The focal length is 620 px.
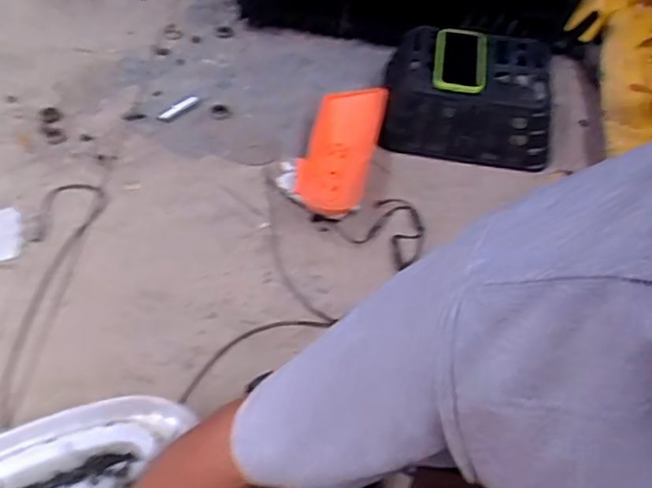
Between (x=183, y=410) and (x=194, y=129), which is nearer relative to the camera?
(x=183, y=410)

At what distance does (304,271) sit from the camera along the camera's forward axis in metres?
0.920

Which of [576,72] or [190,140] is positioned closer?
[190,140]

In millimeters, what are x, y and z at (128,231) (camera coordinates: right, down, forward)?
(-297, -20, 940)

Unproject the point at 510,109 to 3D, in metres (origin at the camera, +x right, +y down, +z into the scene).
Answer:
(0.317, -0.231, 1.071)

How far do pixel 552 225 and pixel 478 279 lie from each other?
0.121 ft

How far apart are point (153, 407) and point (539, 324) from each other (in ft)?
1.907

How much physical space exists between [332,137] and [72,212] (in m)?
0.447

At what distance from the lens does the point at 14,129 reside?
1.071 meters

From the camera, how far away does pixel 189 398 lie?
2.590 feet

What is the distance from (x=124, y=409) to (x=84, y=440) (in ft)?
0.174

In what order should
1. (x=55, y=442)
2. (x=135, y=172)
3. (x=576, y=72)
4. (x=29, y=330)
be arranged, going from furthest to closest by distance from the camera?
(x=576, y=72)
(x=135, y=172)
(x=29, y=330)
(x=55, y=442)

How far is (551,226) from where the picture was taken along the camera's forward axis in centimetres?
25.4

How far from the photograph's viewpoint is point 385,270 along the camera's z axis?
932 millimetres

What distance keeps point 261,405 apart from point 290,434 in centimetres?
2.6

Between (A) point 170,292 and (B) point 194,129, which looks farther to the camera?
(B) point 194,129

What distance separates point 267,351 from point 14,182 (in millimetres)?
508

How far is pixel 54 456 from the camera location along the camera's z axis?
69.6cm

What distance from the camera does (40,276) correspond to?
0.885m

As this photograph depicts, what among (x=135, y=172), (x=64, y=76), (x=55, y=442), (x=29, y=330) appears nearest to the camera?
(x=55, y=442)

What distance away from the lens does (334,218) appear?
3.233 feet

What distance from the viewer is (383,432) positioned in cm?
32.3

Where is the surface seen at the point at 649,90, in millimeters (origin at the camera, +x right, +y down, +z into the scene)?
(618, -293, 1193)
